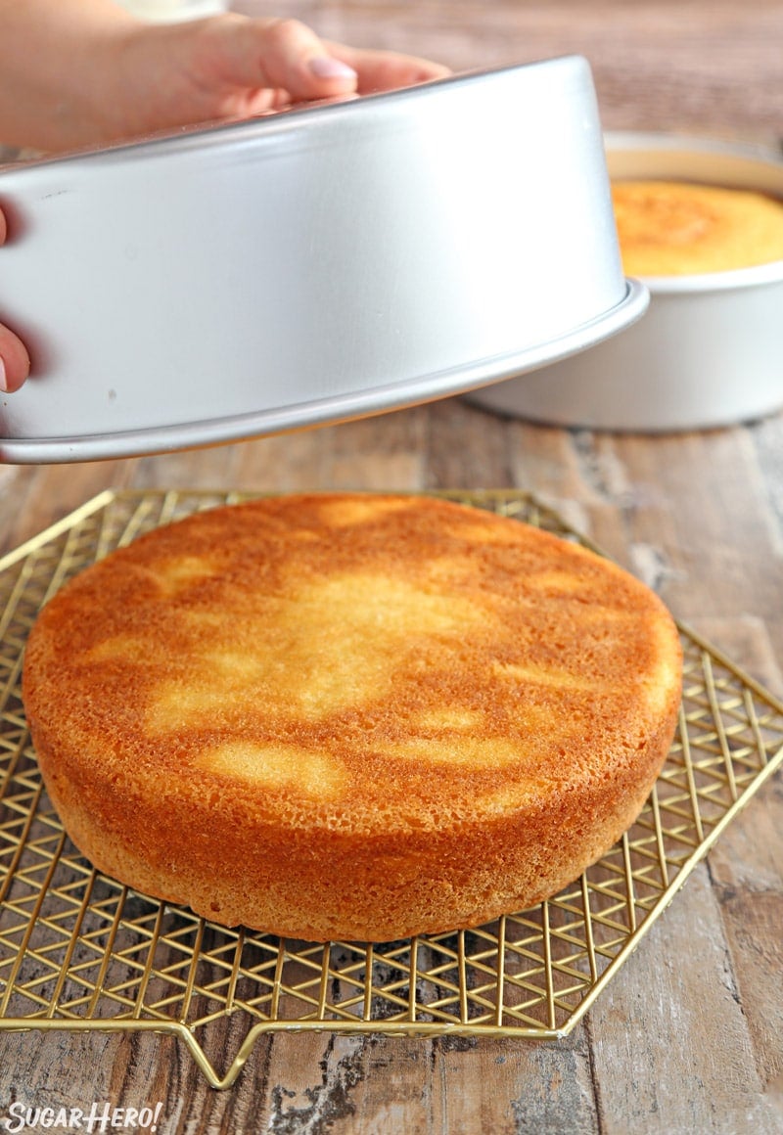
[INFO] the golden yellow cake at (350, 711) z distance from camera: 55.3 centimetres
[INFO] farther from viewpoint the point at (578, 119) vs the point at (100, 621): The point at (100, 621)
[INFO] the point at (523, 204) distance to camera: 48.5 centimetres
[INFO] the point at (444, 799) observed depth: 52.2 centimetres
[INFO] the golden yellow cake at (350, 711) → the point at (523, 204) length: 16.4 centimetres
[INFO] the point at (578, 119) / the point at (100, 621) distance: 22.9 centimetres
